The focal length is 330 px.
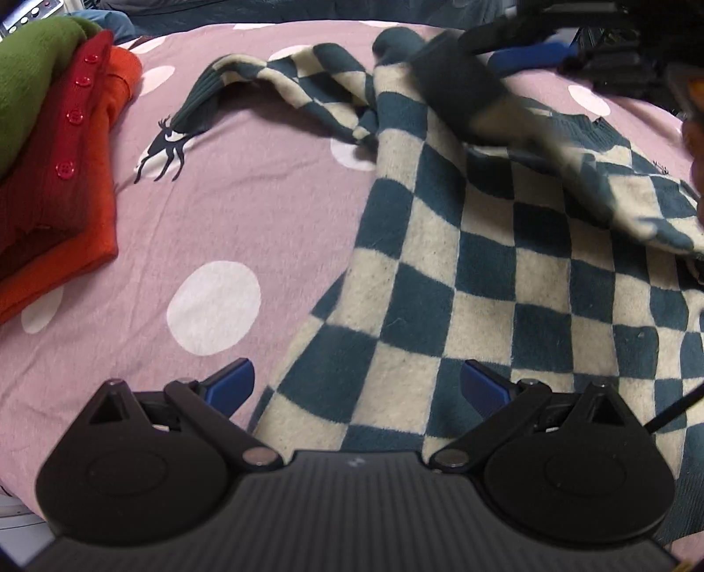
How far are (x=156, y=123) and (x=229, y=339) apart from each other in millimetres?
258

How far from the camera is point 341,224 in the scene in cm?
23.8

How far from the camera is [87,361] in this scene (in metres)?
0.185

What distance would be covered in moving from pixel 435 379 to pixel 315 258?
0.372 feet

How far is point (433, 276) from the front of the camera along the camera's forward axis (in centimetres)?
21.6

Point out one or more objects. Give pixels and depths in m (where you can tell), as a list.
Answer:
- sleeve (550, 137)
- pink dotted bedspread (229, 211): 0.239 m

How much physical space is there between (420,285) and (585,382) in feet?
0.461

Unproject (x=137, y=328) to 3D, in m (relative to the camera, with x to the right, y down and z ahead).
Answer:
(-0.158, 0.033, 0.199)

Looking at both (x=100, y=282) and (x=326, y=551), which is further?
(x=100, y=282)

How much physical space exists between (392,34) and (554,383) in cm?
31.7

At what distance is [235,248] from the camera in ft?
0.746

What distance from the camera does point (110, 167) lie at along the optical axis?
241 mm

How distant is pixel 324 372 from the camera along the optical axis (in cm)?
17.7

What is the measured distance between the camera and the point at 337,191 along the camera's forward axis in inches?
9.81

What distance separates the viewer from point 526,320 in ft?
0.673

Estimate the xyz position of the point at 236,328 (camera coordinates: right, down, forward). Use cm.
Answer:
(-7.8, 3.0, 20.5)

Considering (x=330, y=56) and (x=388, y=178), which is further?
(x=330, y=56)

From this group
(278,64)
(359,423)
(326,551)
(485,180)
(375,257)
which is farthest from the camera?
(278,64)
